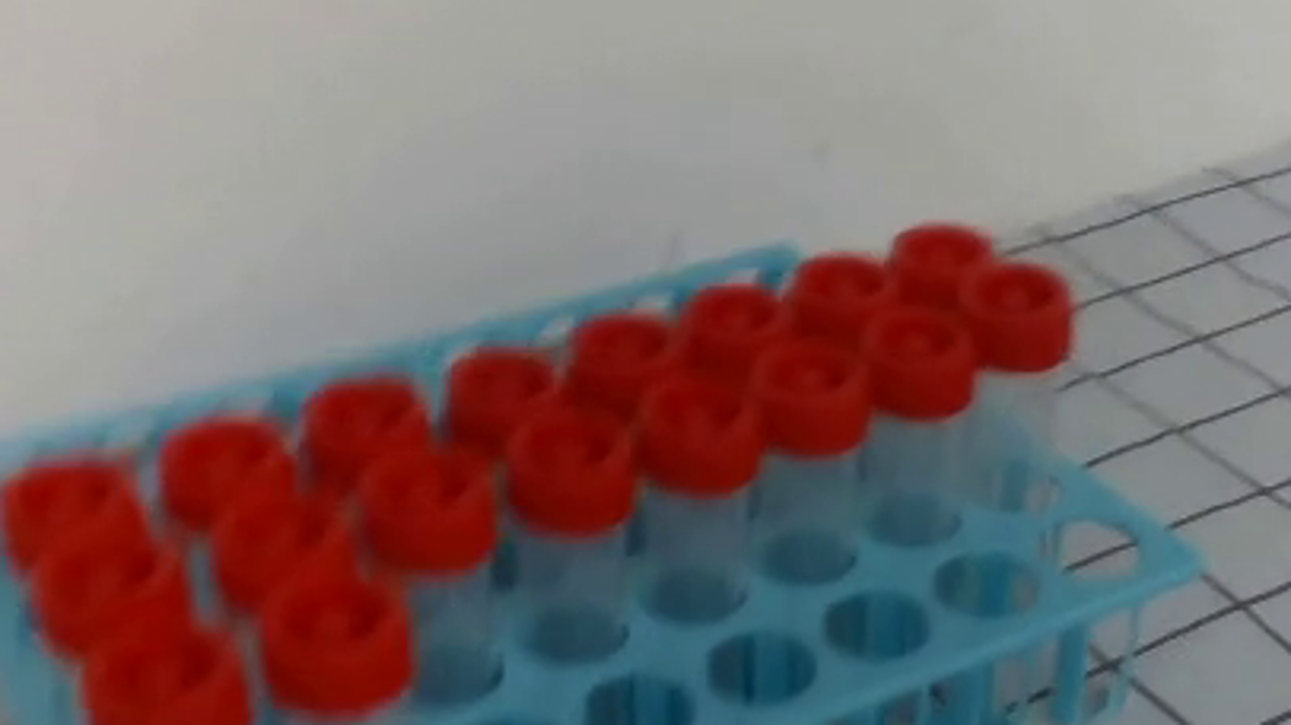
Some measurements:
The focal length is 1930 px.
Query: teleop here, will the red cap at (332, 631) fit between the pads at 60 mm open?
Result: yes
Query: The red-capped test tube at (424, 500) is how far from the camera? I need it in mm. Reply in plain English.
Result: In camera coordinates, the red-capped test tube at (424, 500) has a depth of 414 mm.
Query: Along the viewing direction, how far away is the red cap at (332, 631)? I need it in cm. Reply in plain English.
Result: Along the camera's viewing axis, the red cap at (332, 631) is 38.1 cm out.
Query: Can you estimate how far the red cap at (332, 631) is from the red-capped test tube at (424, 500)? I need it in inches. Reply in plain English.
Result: As the crow flies, the red-capped test tube at (424, 500) to the red cap at (332, 631) is 1.7 in.
